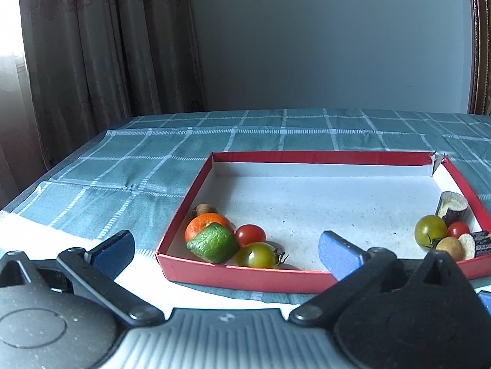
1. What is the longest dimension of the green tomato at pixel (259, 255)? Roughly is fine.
3 centimeters.
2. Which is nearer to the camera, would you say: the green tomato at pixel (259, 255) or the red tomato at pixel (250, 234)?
The green tomato.
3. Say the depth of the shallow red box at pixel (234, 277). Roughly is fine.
20 centimeters.
